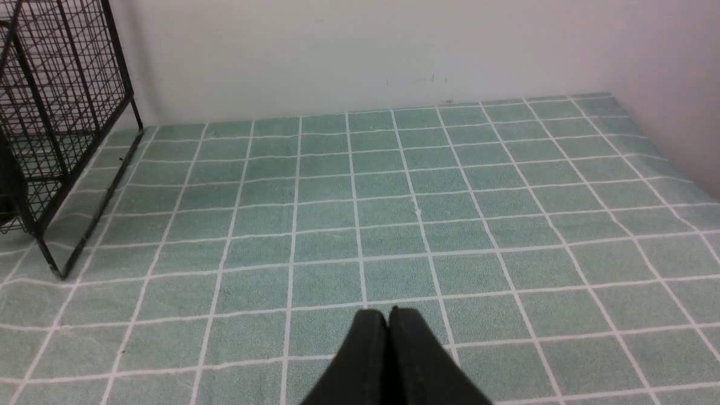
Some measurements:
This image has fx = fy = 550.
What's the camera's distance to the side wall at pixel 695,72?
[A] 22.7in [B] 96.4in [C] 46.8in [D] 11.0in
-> [A]
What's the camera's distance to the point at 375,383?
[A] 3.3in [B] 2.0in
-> [A]
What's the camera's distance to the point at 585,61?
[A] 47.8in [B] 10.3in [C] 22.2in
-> [C]
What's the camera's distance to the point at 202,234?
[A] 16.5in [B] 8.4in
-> [A]
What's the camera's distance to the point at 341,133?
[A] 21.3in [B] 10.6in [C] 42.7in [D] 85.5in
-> [A]
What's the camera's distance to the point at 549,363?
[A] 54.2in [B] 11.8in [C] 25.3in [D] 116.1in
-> [B]
